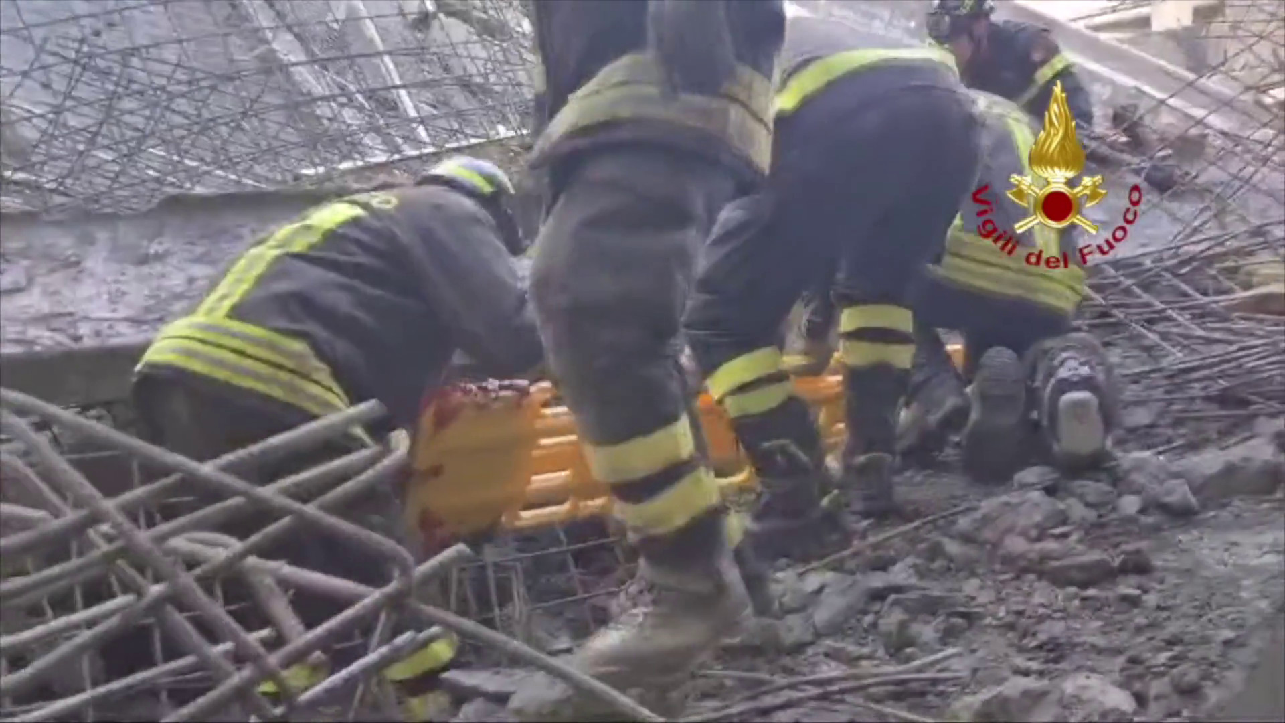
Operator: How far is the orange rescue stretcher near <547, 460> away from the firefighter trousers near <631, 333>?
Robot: Roughly 3 ft in a straight line.
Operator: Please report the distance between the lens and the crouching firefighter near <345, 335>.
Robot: It's roughly 16 ft from the lens.
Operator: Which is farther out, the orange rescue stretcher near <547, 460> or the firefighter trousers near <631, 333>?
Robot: Probably the orange rescue stretcher.
